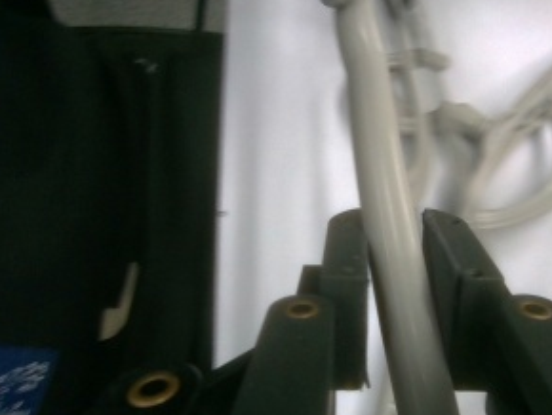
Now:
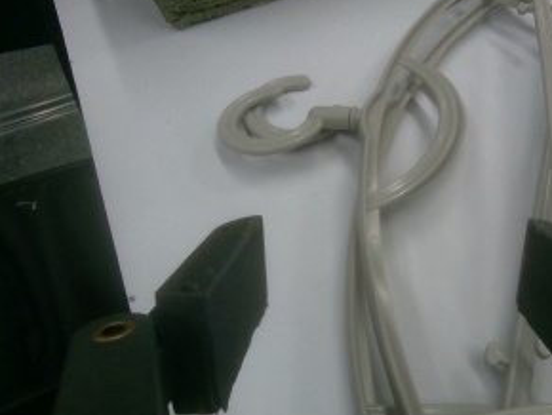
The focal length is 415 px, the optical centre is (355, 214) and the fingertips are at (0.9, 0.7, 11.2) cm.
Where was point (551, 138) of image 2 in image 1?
out of view
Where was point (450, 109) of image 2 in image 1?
out of view
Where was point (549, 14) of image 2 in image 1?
out of view
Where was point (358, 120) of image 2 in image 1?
[484, 133]
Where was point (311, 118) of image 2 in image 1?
[438, 113]
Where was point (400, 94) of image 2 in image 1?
[532, 119]
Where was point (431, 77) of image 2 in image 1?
out of view
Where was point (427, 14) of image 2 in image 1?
out of view
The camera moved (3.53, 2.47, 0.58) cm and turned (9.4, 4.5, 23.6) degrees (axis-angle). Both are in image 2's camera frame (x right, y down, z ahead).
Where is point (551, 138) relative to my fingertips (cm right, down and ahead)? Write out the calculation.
Same point in image 1: out of view, so can't triangulate
Estimated depth ≈ 24.3 cm
Right of the camera = (x - centre x) * depth / focal length = (551 - 355) * 24.3 / 415 = 11.5 cm
Down from the camera = (y - centre y) * depth / focal length = (138 - 214) * 24.3 / 415 = -4.5 cm
Offset = (right, down, depth) - fingertips = (11.5, -4.5, 24.3) - (0.9, 0.7, 11.2) = (10.6, -5.2, 13.1) cm
If I closed now, would that point be between the fingertips? no
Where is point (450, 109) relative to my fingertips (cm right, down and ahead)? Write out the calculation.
Same point in image 1: out of view, so can't triangulate
Estimated depth ≈ 24.9 cm
Right of the camera = (x - centre x) * depth / focal length = (450 - 355) * 24.9 / 415 = 5.7 cm
Down from the camera = (y - centre y) * depth / focal length = (109 - 214) * 24.9 / 415 = -6.3 cm
Offset = (right, down, depth) - fingertips = (5.7, -6.3, 24.9) - (0.9, 0.7, 11.2) = (4.8, -7.0, 13.7) cm
If I closed now, would that point be between the fingertips? no
